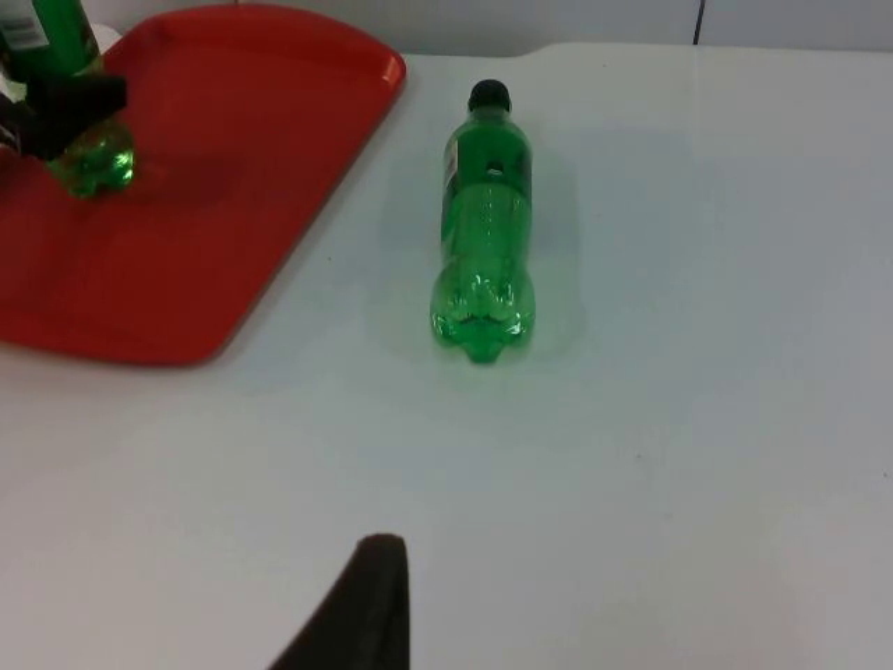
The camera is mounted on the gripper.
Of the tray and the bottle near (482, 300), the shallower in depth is the bottle.
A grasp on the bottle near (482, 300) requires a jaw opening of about 6 cm.
